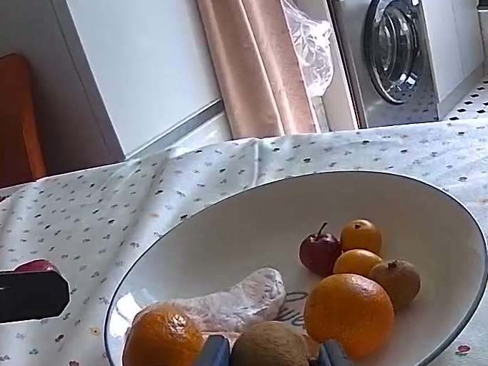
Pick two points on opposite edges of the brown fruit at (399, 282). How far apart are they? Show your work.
True size ≈ 2.4 cm
Edge pixels: (384, 262), (413, 299)
Size in the image = sqrt((413 - 384)^2 + (299 - 262)^2) = 47 px
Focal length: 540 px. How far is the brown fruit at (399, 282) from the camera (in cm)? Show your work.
Depth = focal length * true size / size in the image = 540 * 2.4 / 47 = 27.6 cm
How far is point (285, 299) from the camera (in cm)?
29.8
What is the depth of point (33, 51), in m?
1.085
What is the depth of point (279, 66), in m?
1.338
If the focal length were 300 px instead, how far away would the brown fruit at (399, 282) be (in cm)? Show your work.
Depth = focal length * true size / size in the image = 300 * 2.4 / 47 = 15.3 cm
